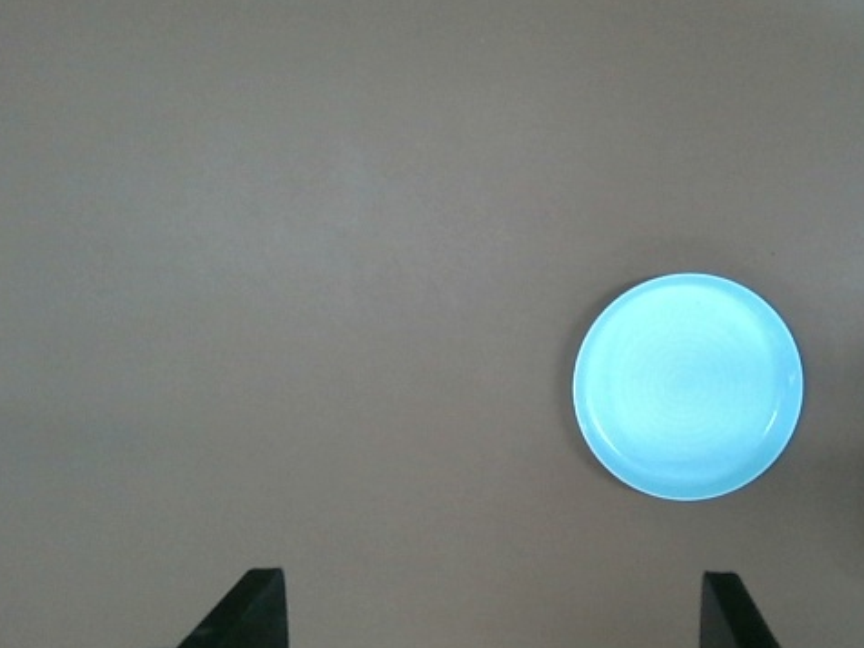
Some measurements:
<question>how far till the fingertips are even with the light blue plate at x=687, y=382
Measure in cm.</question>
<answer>42.2 centimeters.</answer>
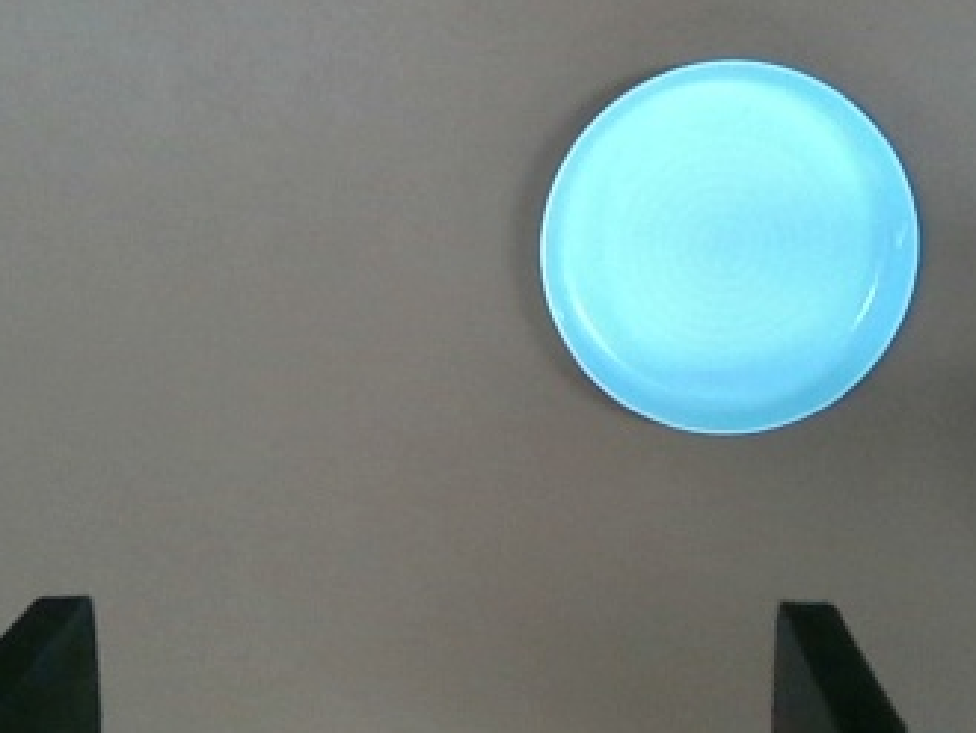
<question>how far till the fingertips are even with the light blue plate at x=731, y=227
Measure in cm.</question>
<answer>42.0 centimeters.</answer>
